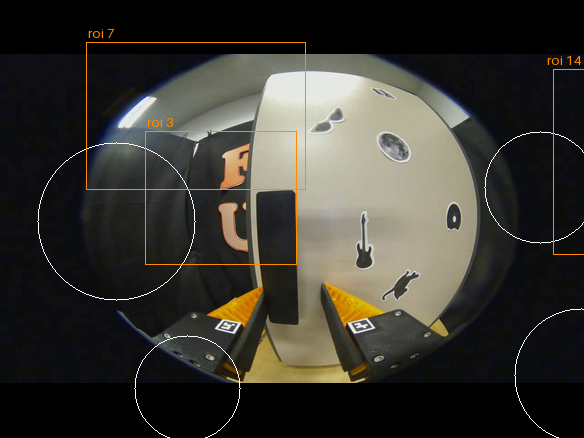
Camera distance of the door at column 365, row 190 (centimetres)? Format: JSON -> {"estimate_cm": 14}
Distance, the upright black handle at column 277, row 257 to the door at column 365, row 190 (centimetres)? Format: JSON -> {"estimate_cm": 11}
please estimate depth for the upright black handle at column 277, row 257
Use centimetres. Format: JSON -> {"estimate_cm": 12}
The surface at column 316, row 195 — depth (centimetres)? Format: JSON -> {"estimate_cm": 15}
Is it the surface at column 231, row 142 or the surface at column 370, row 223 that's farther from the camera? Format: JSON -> {"estimate": "surface at column 231, row 142"}
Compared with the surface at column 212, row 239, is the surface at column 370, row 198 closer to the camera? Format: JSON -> {"estimate": true}
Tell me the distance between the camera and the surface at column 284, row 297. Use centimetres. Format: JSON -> {"estimate_cm": 12}
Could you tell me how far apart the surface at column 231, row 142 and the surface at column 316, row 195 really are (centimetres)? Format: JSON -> {"estimate_cm": 78}
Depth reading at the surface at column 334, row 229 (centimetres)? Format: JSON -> {"estimate_cm": 15}
